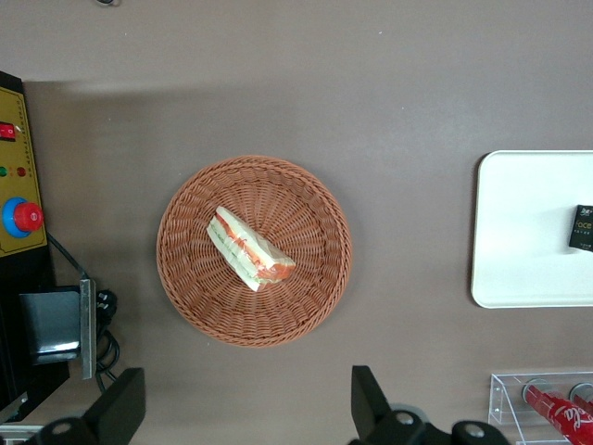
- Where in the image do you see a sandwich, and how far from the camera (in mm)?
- 248,248, 489 millimeters
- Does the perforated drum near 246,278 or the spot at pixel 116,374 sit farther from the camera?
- Not in frame.
